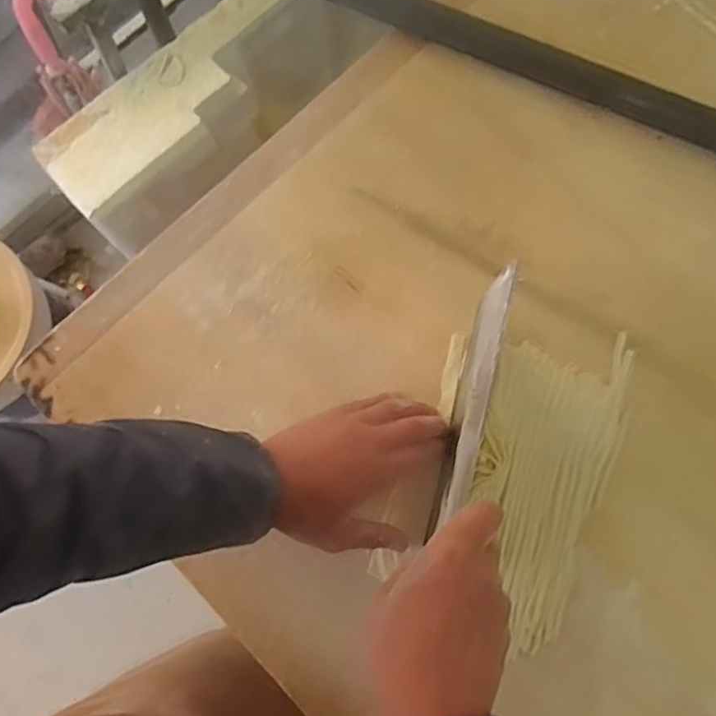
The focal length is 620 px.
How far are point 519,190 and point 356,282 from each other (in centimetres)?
16.6

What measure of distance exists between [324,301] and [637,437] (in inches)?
11.01

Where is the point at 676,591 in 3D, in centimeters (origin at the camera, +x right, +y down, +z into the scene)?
(24.8, 18.2, 48.4)

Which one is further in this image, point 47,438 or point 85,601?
point 85,601

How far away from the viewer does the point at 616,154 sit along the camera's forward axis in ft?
1.802

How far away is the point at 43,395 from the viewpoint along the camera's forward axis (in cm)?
51.9

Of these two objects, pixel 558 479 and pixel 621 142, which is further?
pixel 621 142

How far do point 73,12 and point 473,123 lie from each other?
1.382 ft

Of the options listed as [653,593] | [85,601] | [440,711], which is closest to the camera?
[440,711]

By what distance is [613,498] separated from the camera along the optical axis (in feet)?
1.618

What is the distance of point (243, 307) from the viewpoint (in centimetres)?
53.1

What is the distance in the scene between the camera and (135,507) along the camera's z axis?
350 mm

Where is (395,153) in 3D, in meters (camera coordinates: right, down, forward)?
(0.034, -0.183, 0.552)

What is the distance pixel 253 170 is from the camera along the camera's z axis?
551mm

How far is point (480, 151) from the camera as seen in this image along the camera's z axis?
21.69 inches

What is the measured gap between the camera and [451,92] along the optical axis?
56.4 cm

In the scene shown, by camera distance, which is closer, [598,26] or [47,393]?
[47,393]

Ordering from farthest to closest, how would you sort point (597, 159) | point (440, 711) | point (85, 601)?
1. point (85, 601)
2. point (597, 159)
3. point (440, 711)

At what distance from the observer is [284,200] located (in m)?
0.545

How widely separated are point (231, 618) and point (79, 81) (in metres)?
0.638

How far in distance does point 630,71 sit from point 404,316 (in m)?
0.317

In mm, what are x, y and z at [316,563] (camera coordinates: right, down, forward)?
(-33, 163, 493)

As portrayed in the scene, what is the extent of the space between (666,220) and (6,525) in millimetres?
533
